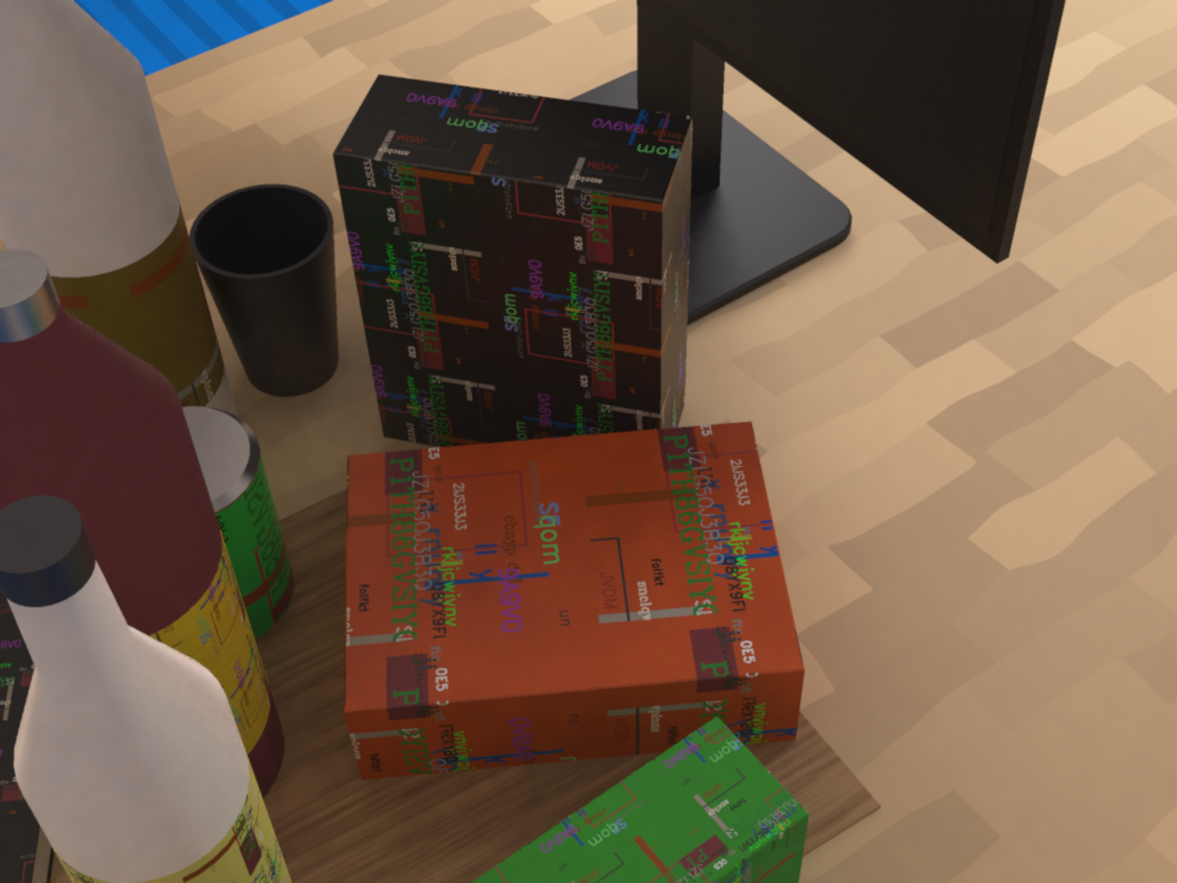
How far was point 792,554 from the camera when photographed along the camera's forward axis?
2.808 feet

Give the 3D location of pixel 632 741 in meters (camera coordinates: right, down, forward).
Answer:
(0.021, 0.142, 0.766)

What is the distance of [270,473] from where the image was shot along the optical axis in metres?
0.904

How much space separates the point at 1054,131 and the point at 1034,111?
385mm

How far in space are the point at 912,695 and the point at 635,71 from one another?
52.4 cm

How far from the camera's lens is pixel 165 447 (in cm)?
59.9

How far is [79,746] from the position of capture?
0.534 m

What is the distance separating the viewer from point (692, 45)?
37.30 inches

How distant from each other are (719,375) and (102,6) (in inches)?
66.24

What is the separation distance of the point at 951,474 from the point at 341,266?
15.68 inches

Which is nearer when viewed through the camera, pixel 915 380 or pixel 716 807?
pixel 716 807

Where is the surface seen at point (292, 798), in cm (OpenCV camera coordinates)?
(-14.0, 16.9, 76.5)

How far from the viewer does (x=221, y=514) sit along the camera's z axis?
0.749 meters

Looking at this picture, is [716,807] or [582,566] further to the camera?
[582,566]

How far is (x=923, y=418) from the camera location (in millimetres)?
918

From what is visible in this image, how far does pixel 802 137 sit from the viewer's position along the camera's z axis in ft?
3.582

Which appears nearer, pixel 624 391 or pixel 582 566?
pixel 582 566
